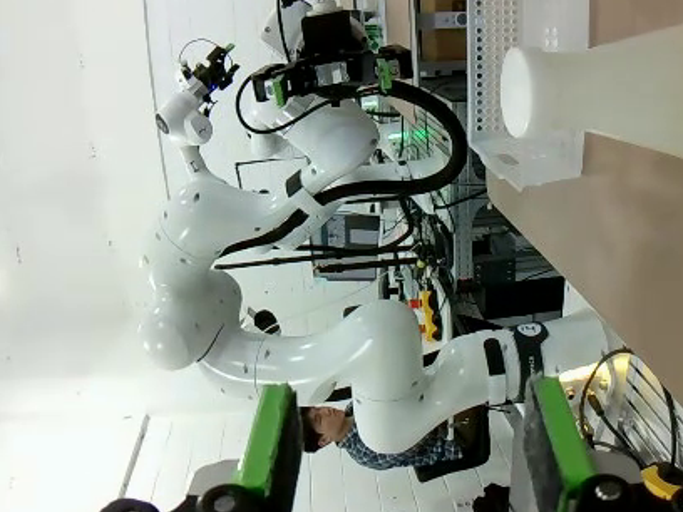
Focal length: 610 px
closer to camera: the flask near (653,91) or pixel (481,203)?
The flask near (653,91).
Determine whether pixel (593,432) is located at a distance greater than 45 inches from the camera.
No.
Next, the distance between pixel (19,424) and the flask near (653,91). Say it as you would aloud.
One hundred seventy-six inches.
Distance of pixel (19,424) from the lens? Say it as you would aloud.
One hundred forty-nine inches.
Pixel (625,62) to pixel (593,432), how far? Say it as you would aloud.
Twenty-eight inches.
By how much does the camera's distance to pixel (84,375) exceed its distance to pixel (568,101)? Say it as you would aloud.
One hundred sixty-one inches.
